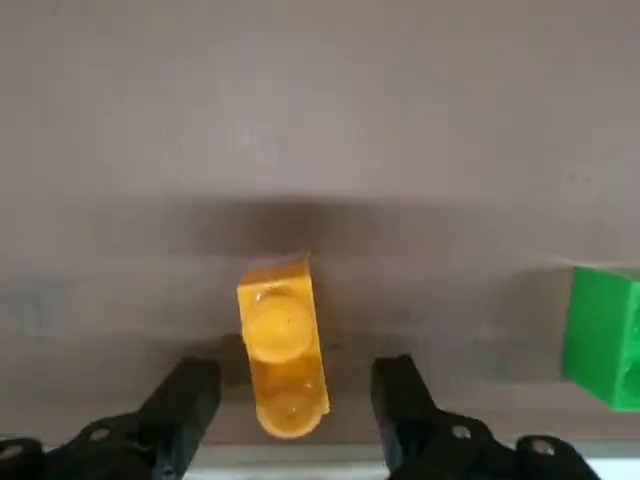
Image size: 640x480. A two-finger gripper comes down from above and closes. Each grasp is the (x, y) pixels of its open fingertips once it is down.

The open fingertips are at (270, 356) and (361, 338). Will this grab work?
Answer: No

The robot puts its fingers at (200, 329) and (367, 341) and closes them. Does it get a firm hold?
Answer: Yes

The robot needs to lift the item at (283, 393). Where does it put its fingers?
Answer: [[227, 347], [341, 328]]

